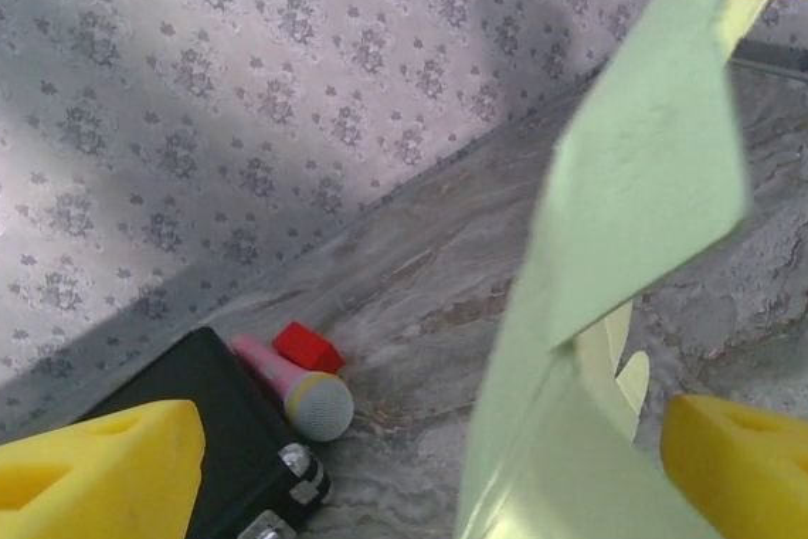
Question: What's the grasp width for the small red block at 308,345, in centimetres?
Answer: Around 3.3 centimetres across.

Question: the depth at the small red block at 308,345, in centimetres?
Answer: Its depth is about 49.1 centimetres.

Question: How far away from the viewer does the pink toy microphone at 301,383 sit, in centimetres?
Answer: 43.4 centimetres or so.

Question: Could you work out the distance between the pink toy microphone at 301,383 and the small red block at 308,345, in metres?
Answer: About 0.060 metres, straight-line.

